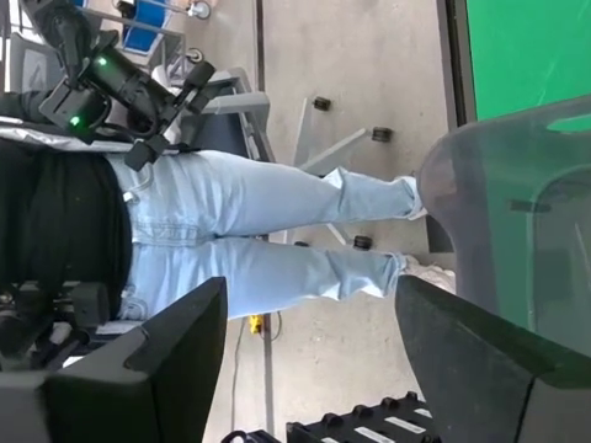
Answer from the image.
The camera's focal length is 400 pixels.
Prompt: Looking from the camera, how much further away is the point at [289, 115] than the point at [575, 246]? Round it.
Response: roughly 64 inches

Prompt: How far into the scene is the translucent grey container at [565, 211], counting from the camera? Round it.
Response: roughly 8 inches

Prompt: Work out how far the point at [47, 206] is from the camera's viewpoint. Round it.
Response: roughly 21 inches

